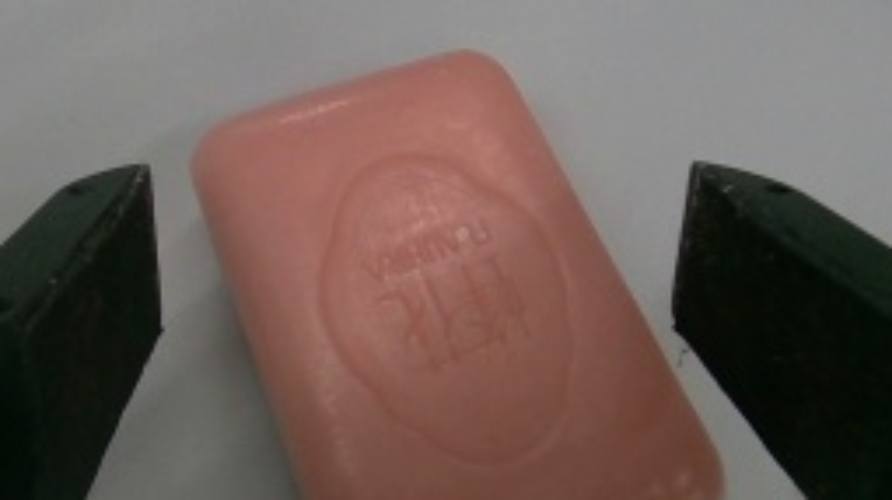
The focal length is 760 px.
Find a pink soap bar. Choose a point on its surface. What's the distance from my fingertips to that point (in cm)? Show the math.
Where the fingertips would meet: at (404, 218), depth ≈ 11.4 cm
Pink soap bar: at (501, 452), depth ≈ 9.4 cm
Forward = object depth - fingertip depth = 9.4 - 11.4 = -2.0 cm
Right of the fingertips ≈ 1.1 cm
Down from the fingertips ≈ 2.8 cm
Total distance = √(forward² + right² + down²) = √((-2.0)² + 1.1² + 2.8²) = 3.6 cm
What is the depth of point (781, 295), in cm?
7.9
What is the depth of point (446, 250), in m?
0.104
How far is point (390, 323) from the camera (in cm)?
10.0
